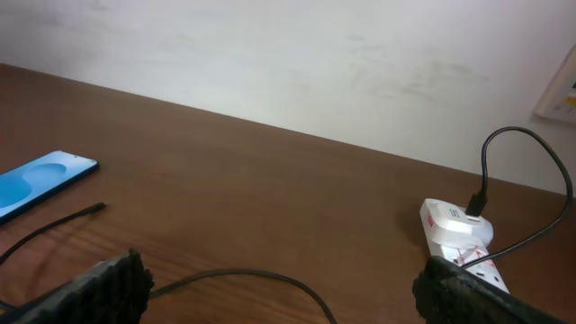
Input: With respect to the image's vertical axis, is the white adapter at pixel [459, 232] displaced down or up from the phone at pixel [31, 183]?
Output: Down.
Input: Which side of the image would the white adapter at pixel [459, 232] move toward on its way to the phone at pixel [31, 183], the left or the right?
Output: Left.
